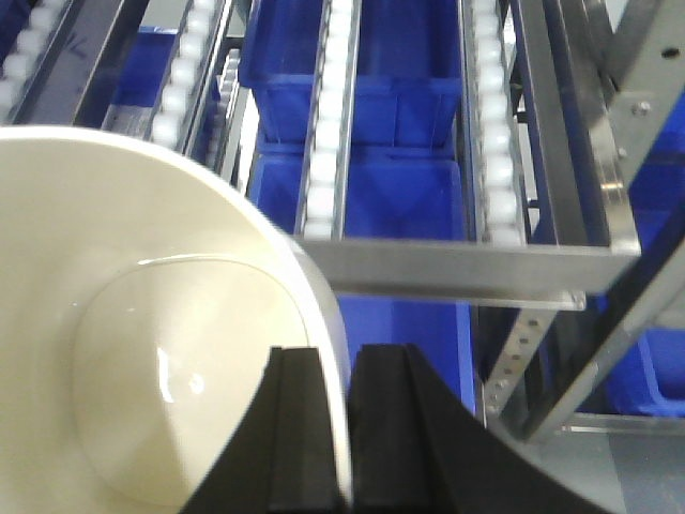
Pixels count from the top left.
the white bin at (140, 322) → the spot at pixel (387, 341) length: 0.74 m
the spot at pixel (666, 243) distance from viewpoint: 0.55 m
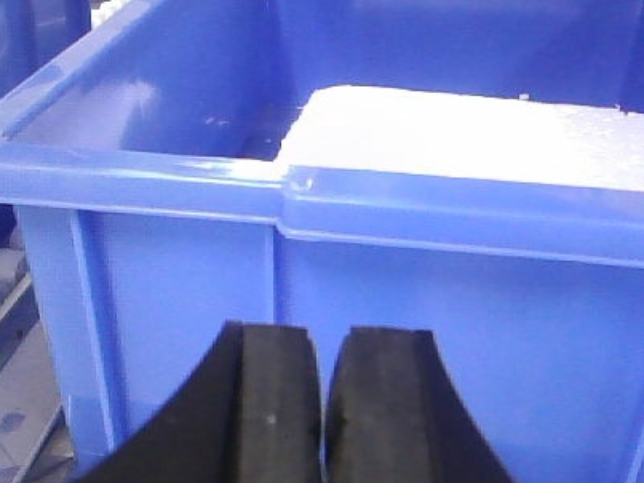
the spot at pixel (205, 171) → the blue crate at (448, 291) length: 0.09 m
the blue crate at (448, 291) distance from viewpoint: 0.27 m
